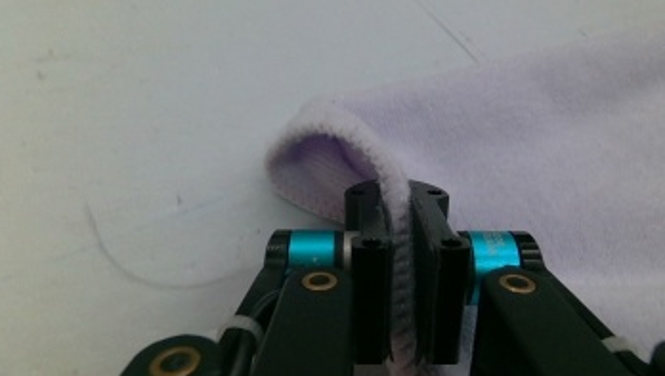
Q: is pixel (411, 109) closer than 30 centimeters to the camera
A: Yes.
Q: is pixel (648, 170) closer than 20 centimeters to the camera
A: Yes.
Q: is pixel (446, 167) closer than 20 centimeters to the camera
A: Yes.
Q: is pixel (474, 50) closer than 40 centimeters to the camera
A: Yes.
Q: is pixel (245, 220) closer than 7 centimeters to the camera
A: No.
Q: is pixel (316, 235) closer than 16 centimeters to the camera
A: Yes.
